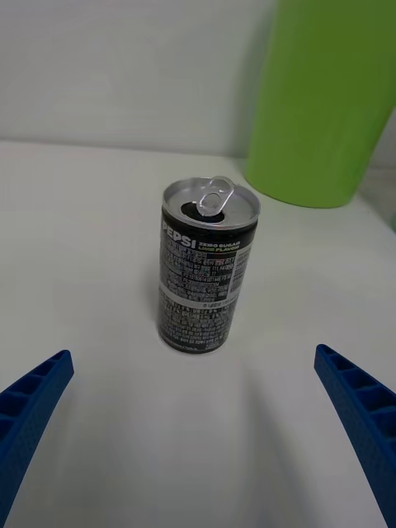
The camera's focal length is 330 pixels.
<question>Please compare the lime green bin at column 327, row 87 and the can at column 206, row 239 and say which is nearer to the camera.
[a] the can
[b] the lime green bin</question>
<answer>[a]</answer>
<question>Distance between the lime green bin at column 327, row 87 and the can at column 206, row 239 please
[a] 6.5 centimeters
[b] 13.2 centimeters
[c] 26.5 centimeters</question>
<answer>[c]</answer>
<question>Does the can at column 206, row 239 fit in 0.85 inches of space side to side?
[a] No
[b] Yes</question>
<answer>[a]</answer>
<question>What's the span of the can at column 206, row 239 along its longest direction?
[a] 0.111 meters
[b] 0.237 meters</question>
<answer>[a]</answer>
